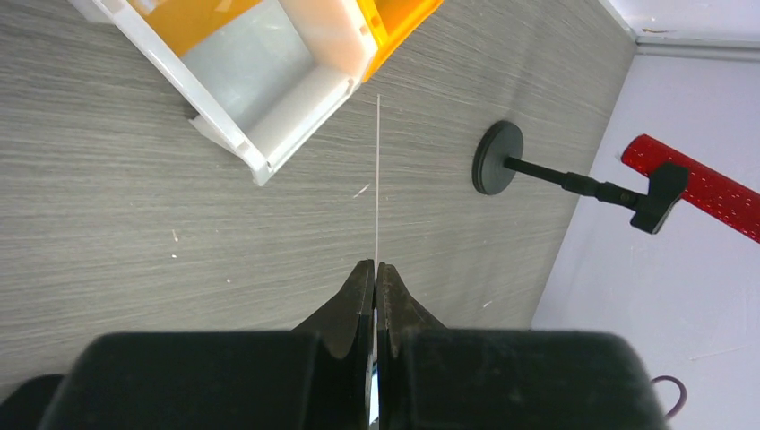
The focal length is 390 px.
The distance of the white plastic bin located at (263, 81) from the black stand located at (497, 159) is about 0.361 m.
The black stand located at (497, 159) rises 0.226 m from the table.
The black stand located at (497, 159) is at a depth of 0.552 m.
